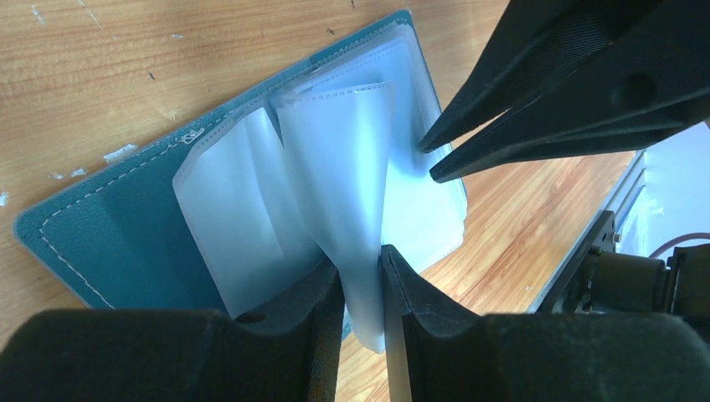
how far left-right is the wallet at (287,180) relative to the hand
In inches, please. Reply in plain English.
The left/right displacement of the wallet at (287,180) relative to the tool tip is 0.9 inches left.
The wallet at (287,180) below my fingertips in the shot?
No.
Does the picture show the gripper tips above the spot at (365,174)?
No.
